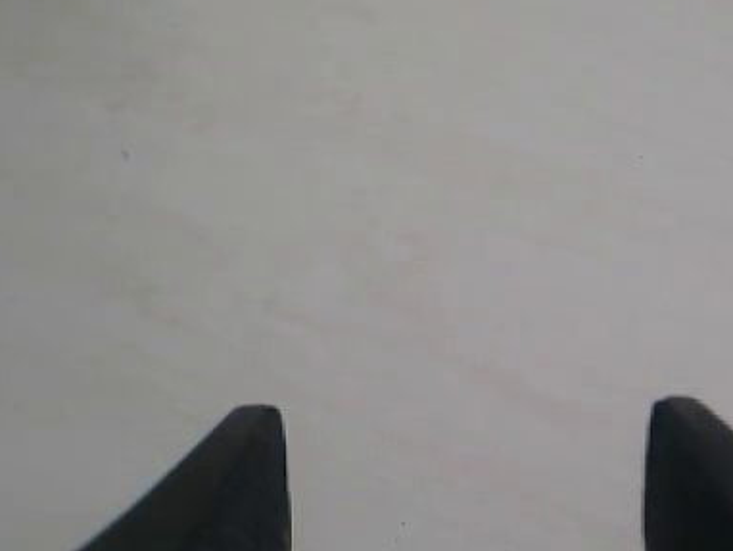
How far is the spot at pixel (189, 256) to the spot at pixel (398, 429)? [inches] Digits only.
Answer: 3.9
The spot at pixel (189, 256) is how far from the camera? [inches] Digits only.
Answer: 13.8
Length of the straight line joining the spot at pixel (327, 379) and the spot at pixel (511, 461)? [inches] Digits only.
Answer: 2.8
Estimate the camera's range to the spot at pixel (327, 379). [inches] Digits only.
Answer: 13.4
Compute the norm of the vector from the spot at pixel (98, 492) to the spot at pixel (129, 269). [inches] Digits only.
Answer: 3.0
Work out how far the spot at pixel (511, 461) is from the camera's viewpoint. [inches] Digits only.
Answer: 13.2
Compute the depth of the spot at pixel (398, 429) in camera coordinates. [inches] Digits only.
Answer: 13.3
